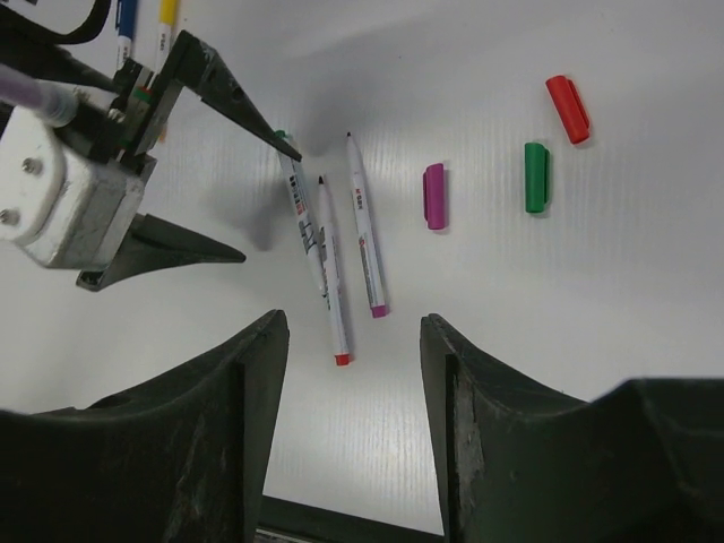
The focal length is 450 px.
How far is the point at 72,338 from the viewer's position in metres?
0.405

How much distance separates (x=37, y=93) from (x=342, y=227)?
196 mm

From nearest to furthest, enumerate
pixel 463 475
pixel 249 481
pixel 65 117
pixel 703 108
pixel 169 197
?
pixel 463 475 < pixel 249 481 < pixel 65 117 < pixel 703 108 < pixel 169 197

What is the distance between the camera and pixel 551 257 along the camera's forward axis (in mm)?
267

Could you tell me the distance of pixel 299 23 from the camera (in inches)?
13.35

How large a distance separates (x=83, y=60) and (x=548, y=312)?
469 mm

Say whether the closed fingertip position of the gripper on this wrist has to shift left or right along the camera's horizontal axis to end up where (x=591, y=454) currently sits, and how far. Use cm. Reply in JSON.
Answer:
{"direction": "right", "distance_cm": 2.4}

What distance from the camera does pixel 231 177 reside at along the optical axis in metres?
0.353

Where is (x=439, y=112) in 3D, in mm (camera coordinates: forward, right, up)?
(297, 46, 104)

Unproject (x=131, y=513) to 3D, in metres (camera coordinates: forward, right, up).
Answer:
(0.058, -0.031, -0.032)

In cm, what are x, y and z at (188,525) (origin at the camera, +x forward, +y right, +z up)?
(7.2, -3.0, -4.2)

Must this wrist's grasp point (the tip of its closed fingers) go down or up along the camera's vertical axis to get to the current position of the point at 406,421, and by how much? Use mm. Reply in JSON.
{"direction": "down", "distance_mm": 84}

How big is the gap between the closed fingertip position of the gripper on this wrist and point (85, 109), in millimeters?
123

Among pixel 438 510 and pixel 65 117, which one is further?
pixel 438 510

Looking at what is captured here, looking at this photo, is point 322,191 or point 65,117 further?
point 322,191

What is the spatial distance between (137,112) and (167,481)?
0.616 feet

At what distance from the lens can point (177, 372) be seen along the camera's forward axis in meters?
0.093

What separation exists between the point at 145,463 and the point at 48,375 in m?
0.460

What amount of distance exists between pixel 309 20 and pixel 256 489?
33.4cm

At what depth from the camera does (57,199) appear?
0.492ft

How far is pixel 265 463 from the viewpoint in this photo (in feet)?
0.385

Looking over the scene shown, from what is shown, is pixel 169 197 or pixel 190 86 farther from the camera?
pixel 169 197

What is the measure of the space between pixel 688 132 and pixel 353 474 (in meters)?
0.294

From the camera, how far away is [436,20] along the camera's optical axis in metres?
0.301

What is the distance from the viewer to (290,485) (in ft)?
1.050

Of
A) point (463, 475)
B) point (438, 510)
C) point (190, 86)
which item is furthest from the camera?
point (438, 510)

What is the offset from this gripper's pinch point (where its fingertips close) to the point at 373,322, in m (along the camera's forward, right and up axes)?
(0.155, 0.005, -0.020)
